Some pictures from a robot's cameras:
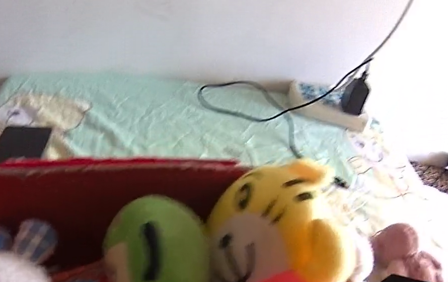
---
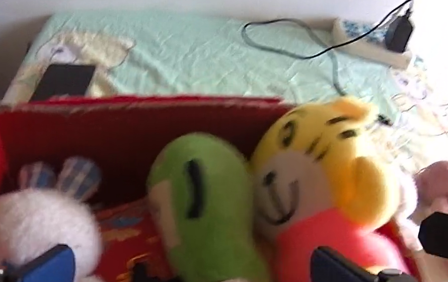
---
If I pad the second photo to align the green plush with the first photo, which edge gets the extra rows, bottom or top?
top
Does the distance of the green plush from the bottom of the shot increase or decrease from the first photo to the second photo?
increase
